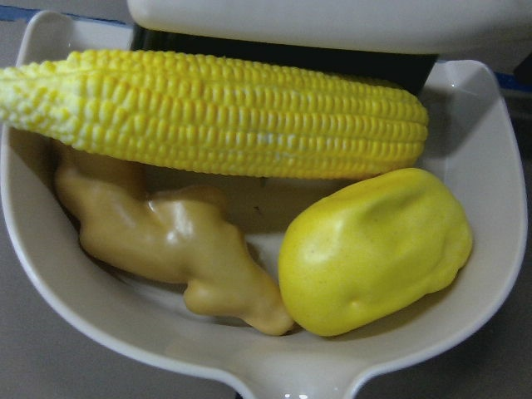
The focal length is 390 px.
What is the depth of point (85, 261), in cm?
16.3
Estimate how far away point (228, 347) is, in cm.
15.3
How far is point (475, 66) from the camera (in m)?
0.214
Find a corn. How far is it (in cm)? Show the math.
Position in the image: (217, 112)
Edge pixels: (206, 172), (218, 58)
Span in the image = sqrt((218 - 206)^2 + (172 - 58)^2) = 115 px
Actual span ≈ 4.5 cm
Depth = focal length * actual span / span in the image = 390 * 4.5 / 115 = 15.3 cm
